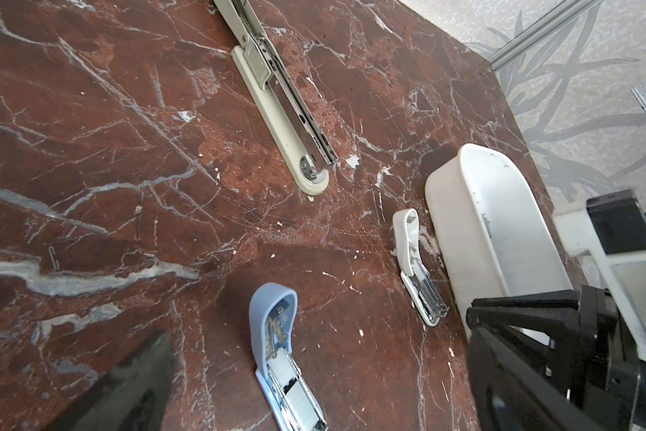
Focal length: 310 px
If the hand keeps moving straight where it points, how far until the fingertips are level with the long beige stapler at pixel (262, 60) (centimetres)? -> 23.3 centimetres
Is the gripper currently to the right of the long beige stapler at pixel (262, 60), so that it must move left? Yes or no? -> yes
Tell me how to nudge the arm so it's aiming right at the open blue stapler at pixel (285, 364). Give it in centimetres. -> 2.0 centimetres to the left, then 10.5 centimetres down
Along the gripper's pointing direction, how far is the fingertip plane from the open blue stapler at pixel (285, 364) (centimetres)? -> 6.4 centimetres
